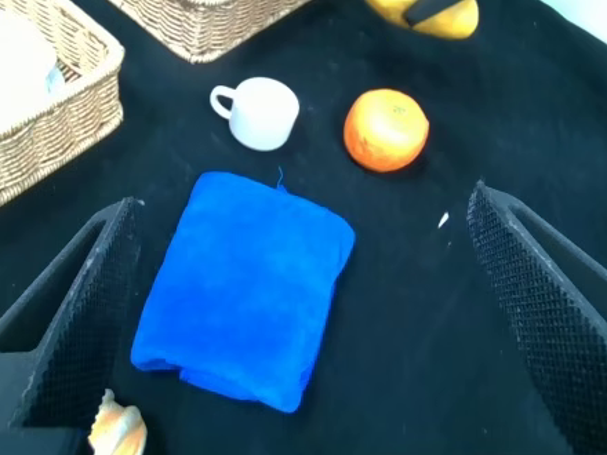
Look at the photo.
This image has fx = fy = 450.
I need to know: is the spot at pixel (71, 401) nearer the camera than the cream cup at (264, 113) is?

yep

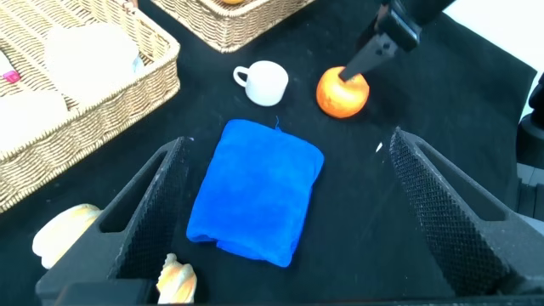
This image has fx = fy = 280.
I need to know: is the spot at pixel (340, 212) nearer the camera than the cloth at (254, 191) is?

nope

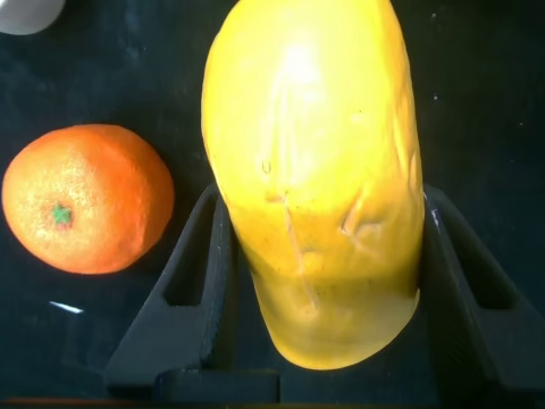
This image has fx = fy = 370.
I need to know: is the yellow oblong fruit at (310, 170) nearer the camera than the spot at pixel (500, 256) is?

yep

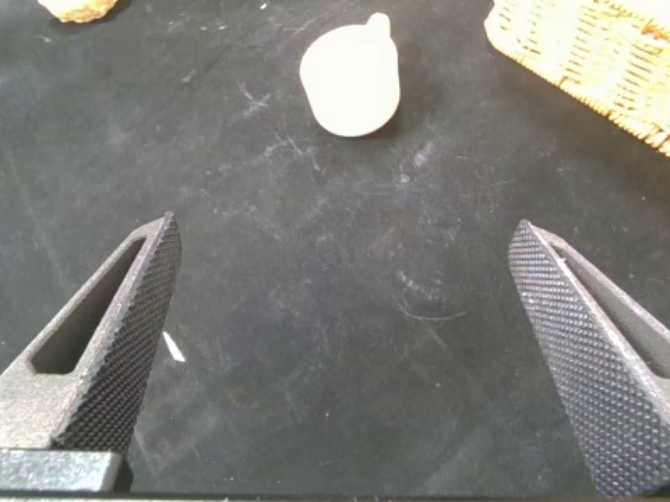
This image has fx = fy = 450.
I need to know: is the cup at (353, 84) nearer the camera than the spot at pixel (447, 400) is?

nope

